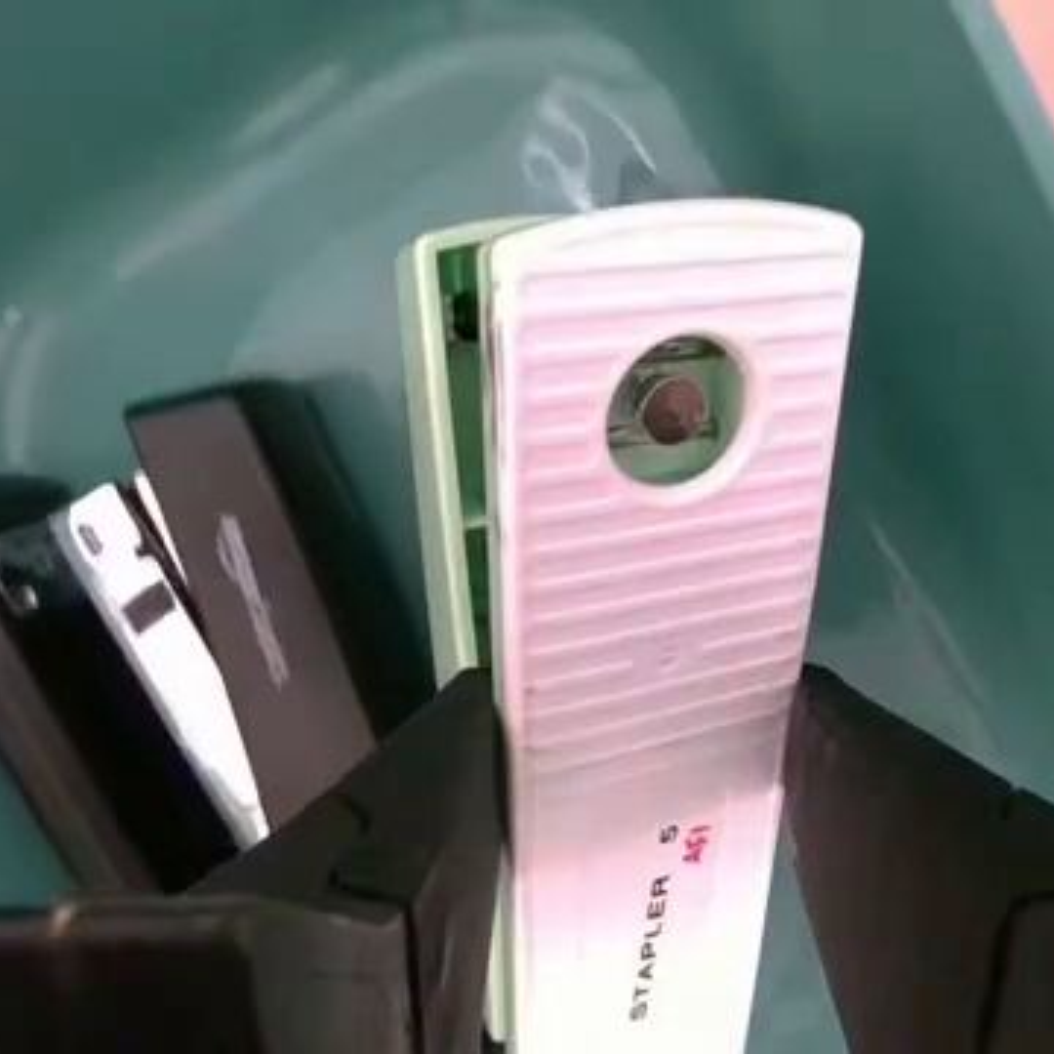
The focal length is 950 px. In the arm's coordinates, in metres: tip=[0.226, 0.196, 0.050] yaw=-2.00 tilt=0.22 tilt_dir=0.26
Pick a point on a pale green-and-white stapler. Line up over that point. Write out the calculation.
Pale green-and-white stapler: at (657, 499)
Going straight down, the gripper lands at: (634, 701)
Offset right in the image ≈ 0.003 m
Offset up in the image ≈ 0.027 m
Image right, in the arm's axes = (cos(yaw), sin(yaw)) = (cos(-2.00), sin(-2.00)) = (-0.416, -0.909)
Image up, in the arm's axes = (-sin(yaw), cos(yaw)) = (0.909, -0.416)
Move = offset right * image right + offset up * image up = 0.003 * (-0.416, -0.909) + 0.027 * (0.909, -0.416) = (0.023, -0.014) m
New position = tip + move = (0.226, 0.196) + (0.023, -0.014) = (0.249, 0.182) m
Distance to move = sqrt(0.023^2 + (-0.014)^2) = 0.027 m
Lined up before moving (within 0.02 m)? 0.027 >= 0.02, so no
